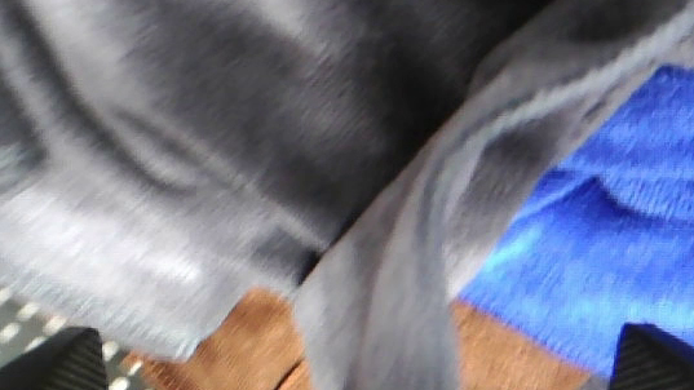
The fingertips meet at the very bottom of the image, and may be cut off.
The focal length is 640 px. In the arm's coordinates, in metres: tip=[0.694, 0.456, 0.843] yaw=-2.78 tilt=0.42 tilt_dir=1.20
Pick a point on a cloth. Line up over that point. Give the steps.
Cloth: pixel (650, 226)
Where the gripper would land: (359, 371)
Gap right in the image ≈ 0.054 m
Gap up in the image ≈ 0.004 m
Image right, in the arm's axes = (cos(yaw), sin(yaw)) = (cos(-2.78), sin(-2.78)) = (-0.935, -0.354)
Image up, in the arm's axes = (-sin(yaw), cos(yaw)) = (0.354, -0.935)
Move = gap right × image right + gap up × image up = 0.054 × (-0.935, -0.354) + 0.004 × (0.354, -0.935) = (-0.049, -0.023) m
New position = tip + move = (0.694, 0.456) + (-0.049, -0.023) = (0.645, 0.433) m
Distance to move = √((-0.049)² + (-0.023)²) = 0.054 m
Lined up before moving (within 0.02 m)? 0.054 ≥ 0.02, so no
